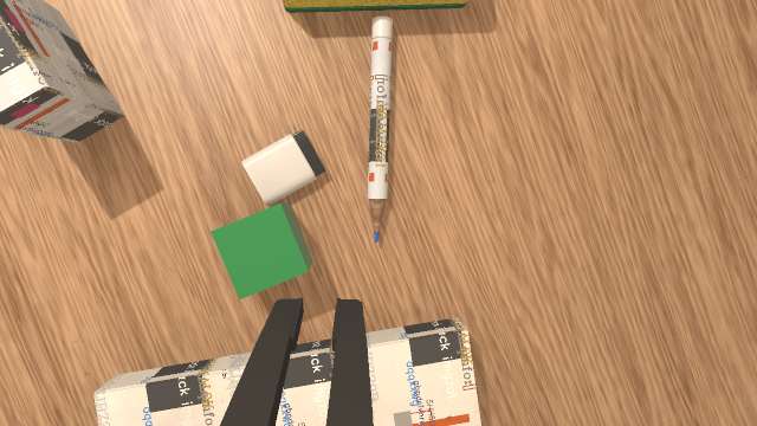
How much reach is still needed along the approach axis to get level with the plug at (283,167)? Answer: 13.8 cm.
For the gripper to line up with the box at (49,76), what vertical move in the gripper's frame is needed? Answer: 3.5 cm up.
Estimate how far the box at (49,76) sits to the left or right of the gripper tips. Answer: 12.3 cm to the left.
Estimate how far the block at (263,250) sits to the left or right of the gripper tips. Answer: 4.2 cm to the left.
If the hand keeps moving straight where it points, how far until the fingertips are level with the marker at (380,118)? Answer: 15.4 cm.
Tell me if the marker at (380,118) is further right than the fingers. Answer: Yes.
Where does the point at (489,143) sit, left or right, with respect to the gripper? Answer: Right.
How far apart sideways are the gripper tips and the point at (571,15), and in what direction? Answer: 12.7 cm to the right.
